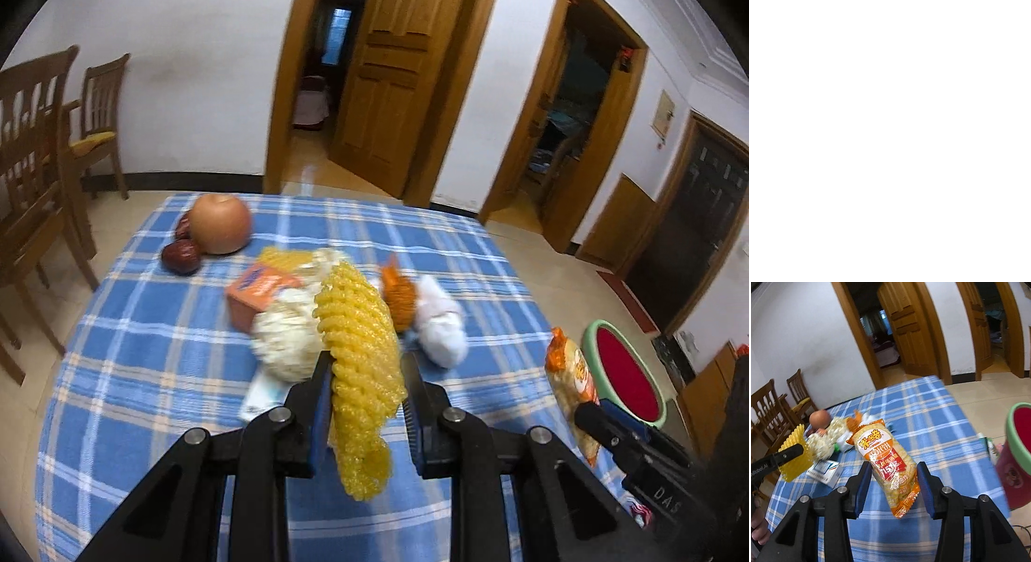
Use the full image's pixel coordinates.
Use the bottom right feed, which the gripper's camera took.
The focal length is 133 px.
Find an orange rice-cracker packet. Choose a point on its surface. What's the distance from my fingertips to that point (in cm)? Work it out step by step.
Where the fingertips would meet: at (894, 468), depth ≈ 12.9 cm
Orange rice-cracker packet: at (886, 454), depth ≈ 12.2 cm
Ahead = object depth − fingertip depth = 12.2 − 12.9 = -0.7 cm
Right of the fingertips ≈ -0.7 cm
Down from the fingertips ≈ -1.6 cm
Distance = √(ahead² + right² + down²) = √((-0.7)² + (-0.7)² + (-1.6)²) = 1.9 cm
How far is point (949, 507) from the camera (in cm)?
6.0
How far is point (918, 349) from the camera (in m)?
1.63
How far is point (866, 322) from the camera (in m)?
2.82
